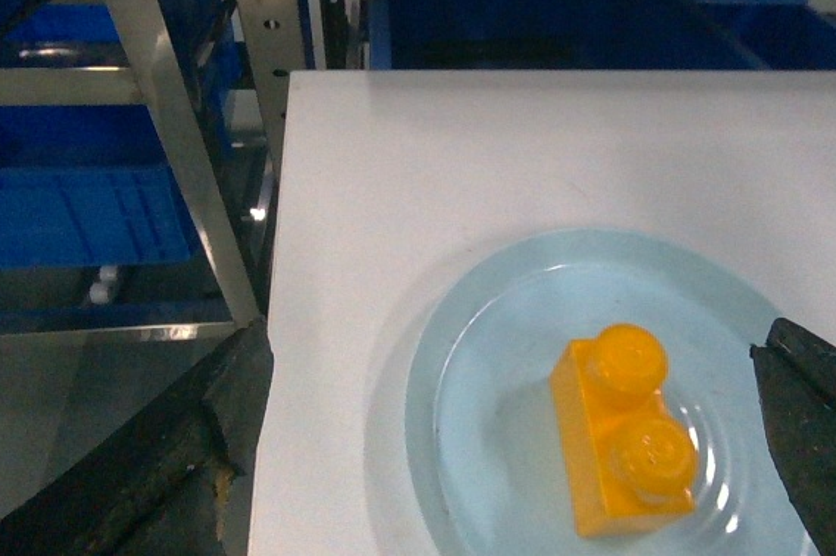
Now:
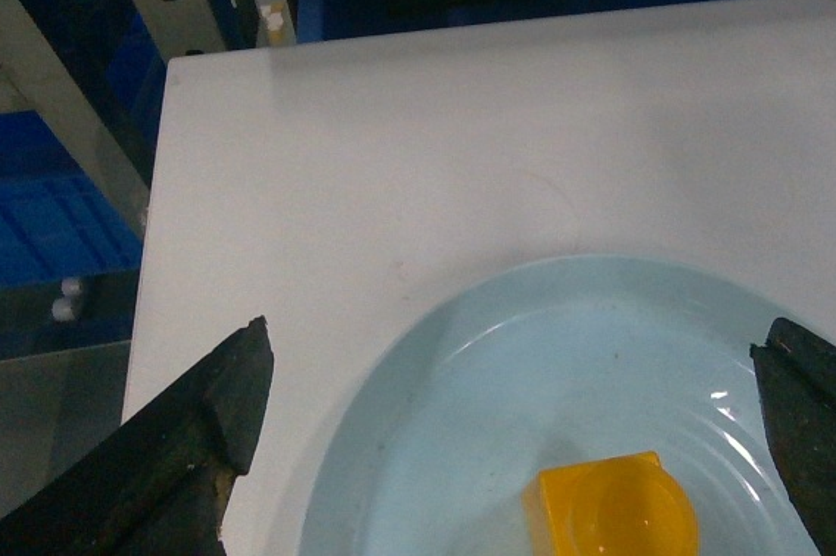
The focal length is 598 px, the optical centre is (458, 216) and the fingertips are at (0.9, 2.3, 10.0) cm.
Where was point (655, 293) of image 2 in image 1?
[649, 261]
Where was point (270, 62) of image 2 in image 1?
[366, 80]
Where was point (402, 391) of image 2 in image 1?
[468, 308]
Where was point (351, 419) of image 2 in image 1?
[436, 319]
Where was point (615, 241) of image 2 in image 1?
[620, 227]
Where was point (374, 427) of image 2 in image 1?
[449, 329]
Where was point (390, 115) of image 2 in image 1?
[457, 127]
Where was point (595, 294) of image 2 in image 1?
[605, 258]
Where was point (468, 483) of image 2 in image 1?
[512, 369]
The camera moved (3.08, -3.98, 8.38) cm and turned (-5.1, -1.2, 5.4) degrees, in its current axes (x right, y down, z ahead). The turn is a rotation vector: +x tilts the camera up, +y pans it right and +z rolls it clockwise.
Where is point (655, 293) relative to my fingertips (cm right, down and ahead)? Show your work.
Match in image 1: (649, 261)
Lens distortion: small
Corrected for the turn = (649, 261) rotated by (5.1, 1.2, -5.4) degrees = (664, 189)
Parallax in y = 189 − 293 = -104 px
Pixels from centre = 189 − 216 = -27 px
Depth = (focal length × move down − pixels from centre × move ahead) / parallax = (598 × (-3.98) − (-27) × 8.38) / (-104) = (-2380.04 − (-226.26)) / (-104) = -2153.78 / (-104) = 20.7 cm
Right of the camera = (x − centre x) × depth / focal length = (655 − 458) × 20.7 / 598 = 6.8 cm
Down from the camera = (y − centre y) × depth / focal length = (293 − 216) × 20.7 / 598 = 2.7 cm
Offset = (right, down, depth) − fingertips = (6.8, 2.7, 20.7) − (0.9, 2.3, 10.0) = (5.9, 0.4, 10.7) cm
Would closing now pinch that exact spot? no
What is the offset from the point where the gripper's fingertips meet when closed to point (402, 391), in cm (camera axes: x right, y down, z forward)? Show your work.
Match in image 1: (468, 308)
Lens distortion: small
Corrected for the turn = (468, 308) rotated by (5.1, 1.2, -5.4) degrees = (486, 252)
Parallax in y = 252 − 391 = -139 px
Pixels from centre = 252 − 216 = 36 px
Depth = (focal length × move down − pixels from centre × move ahead) / parallax = (598 × (-3.98) − 36 × 8.38) / (-139) = (-2380.04 − 301.68) / (-139) = -2681.72 / (-139) = 19.3 cm
Right of the camera = (x − centre x) × depth / focal length = (402 − 458) × 19.3 / 598 = -1.8 cm
Down from the camera = (y − centre y) × depth / focal length = (391 − 216) × 19.3 / 598 = 5.6 cm
Offset = (right, down, depth) − fingertips = (-1.8, 5.6, 19.3) − (0.9, 2.3, 10.0) = (-2.7, 3.3, 9.3) cm
Would closing now pinch that exact spot? no
